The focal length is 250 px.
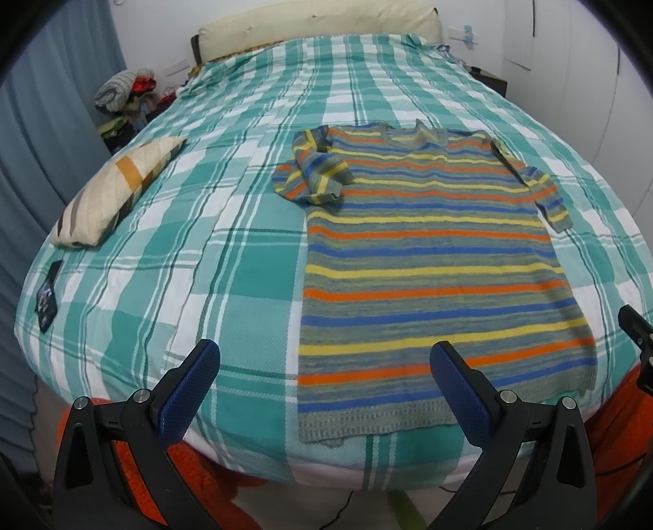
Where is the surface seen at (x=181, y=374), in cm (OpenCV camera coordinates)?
(-5.6, 4.1, 8.1)

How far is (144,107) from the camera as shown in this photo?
1343 millimetres

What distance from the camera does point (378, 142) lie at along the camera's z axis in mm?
419

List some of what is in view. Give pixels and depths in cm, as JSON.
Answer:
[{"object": "green plaid bed", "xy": [163, 253], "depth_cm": 32.1}, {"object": "striped knit sweater", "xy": [429, 261], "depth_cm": 25.8}, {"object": "cream striped pillow", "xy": [114, 192], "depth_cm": 39.3}]

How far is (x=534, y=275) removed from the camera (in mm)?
223

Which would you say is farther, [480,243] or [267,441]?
[480,243]

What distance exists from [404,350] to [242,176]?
37.8cm

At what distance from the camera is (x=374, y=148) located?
0.408 m

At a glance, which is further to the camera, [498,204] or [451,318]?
[498,204]

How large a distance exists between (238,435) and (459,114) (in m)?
0.805

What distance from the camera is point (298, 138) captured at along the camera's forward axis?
355 millimetres

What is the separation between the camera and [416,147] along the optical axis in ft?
1.311

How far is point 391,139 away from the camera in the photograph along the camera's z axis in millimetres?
423

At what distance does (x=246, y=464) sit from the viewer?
20.2 centimetres

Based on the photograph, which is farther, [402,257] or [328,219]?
[328,219]

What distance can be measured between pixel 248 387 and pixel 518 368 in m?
0.263

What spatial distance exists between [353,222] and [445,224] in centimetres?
11.8

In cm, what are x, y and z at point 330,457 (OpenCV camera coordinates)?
(0.6, 17.2, 18.3)
